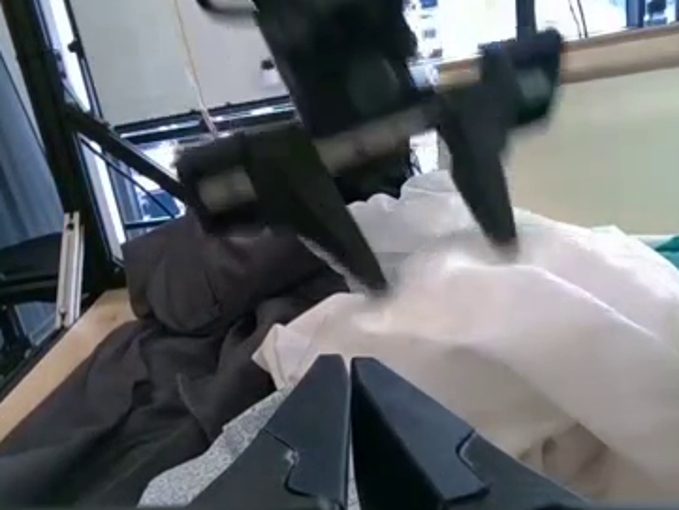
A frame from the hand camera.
Q1. distance from camera to point [230, 121] in cm? Round it. Write numbers in words.
A1. Three hundred nineteen centimetres.

Q2. So is point [384, 44] further from the camera than 11 centimetres, would you say? True or false?
A2. True.

Q3. Depth of point [27, 34] from the viewer in cm? Round it. Write numbers in words.
A3. Seventy centimetres.

Q4. What depth would a depth sensor at the camera report for point [320, 405] in cm? Round it. Write numbers in words.
A4. Eight centimetres.

Q5. distance camera point [74, 115]
(in cm) Round it. Write numbers in words.
A5. Seventy-two centimetres.

Q6. Guess how far point [149, 134] is from the lens. (in cm) Round it. Write numbers in words.
A6. Three hundred twenty-seven centimetres.

